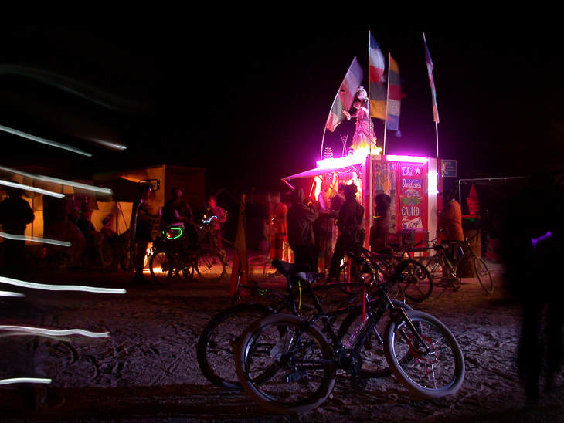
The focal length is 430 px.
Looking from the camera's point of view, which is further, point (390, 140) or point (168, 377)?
point (390, 140)

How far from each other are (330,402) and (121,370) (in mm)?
2024

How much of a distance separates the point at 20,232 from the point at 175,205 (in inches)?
133

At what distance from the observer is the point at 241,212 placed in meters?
7.73

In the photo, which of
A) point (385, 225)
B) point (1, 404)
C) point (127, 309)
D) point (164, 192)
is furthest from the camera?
point (164, 192)

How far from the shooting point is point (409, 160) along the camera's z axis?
451 inches

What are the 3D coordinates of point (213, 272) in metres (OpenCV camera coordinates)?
(-1.59, 1.43, 10.09)

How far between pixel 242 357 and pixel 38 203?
1629cm

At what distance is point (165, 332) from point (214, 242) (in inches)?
201

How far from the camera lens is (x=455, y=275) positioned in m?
8.43

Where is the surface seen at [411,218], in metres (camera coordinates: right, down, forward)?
(3.42, 0.19, 11.48)

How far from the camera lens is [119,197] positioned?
47.4ft

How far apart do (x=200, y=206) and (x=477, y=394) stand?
43.6ft

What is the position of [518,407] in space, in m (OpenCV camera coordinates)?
(1.81, 1.50, 3.33)

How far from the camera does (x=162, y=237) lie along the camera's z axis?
9.65 m

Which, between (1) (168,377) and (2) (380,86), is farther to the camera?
(2) (380,86)

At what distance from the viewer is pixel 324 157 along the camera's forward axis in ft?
46.5

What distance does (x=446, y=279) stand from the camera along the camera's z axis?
838cm

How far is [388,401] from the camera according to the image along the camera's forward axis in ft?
11.3

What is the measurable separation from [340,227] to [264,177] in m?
22.8

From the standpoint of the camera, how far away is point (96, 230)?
13281mm

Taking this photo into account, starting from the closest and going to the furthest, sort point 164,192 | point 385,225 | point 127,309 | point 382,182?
point 127,309 < point 385,225 < point 382,182 < point 164,192

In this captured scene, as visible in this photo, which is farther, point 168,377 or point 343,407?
point 168,377
